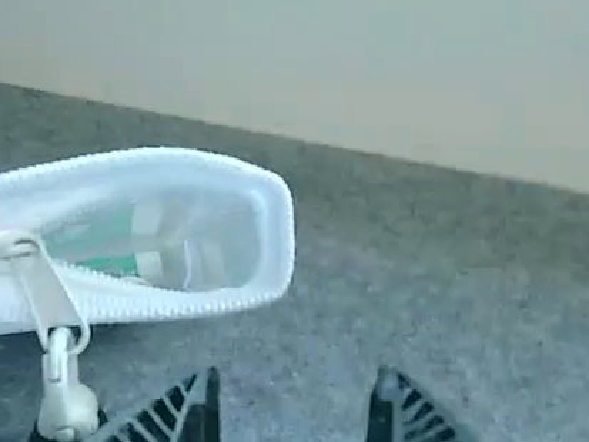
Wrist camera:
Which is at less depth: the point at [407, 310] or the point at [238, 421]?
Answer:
the point at [238, 421]
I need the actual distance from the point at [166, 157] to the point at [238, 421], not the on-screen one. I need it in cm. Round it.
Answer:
18 centimeters
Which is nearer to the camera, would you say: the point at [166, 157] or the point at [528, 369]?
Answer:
the point at [166, 157]
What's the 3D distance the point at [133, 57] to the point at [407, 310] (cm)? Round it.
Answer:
27 centimeters
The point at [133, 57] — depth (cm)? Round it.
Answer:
47 centimeters
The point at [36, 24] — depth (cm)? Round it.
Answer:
46 centimeters
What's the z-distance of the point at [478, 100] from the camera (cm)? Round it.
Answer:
46 centimeters
